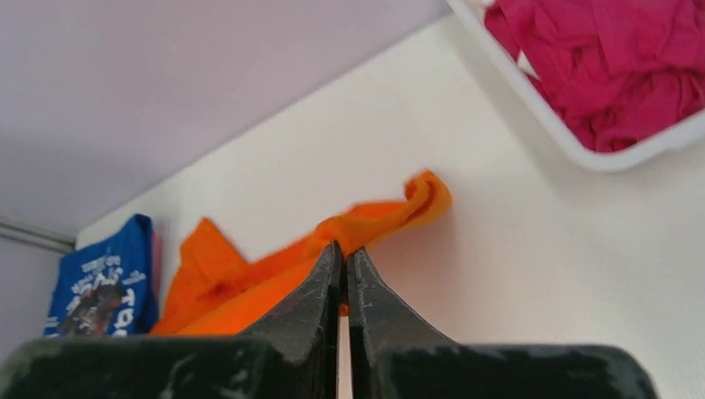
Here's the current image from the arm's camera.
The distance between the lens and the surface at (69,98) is 25 inches.
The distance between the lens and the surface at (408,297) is 20 inches.
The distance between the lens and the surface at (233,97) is 27 inches.
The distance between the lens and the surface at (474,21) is 18 inches.
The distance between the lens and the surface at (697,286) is 14 inches.
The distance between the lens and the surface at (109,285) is 29 inches.
